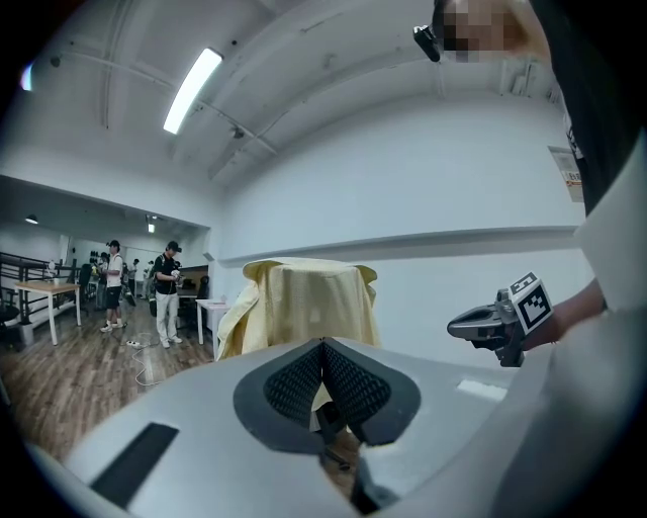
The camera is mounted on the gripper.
- From this vantage point, how far off is point column 230, row 349?
- 0.37 meters
- From this vantage point, how far off is point column 233, row 269?
- 2.52 meters
- From this vantage point, how far off is point column 206, row 243?
- 2.75 meters
- From this vantage point, how far off is point column 297, row 250?
- 1.68 meters
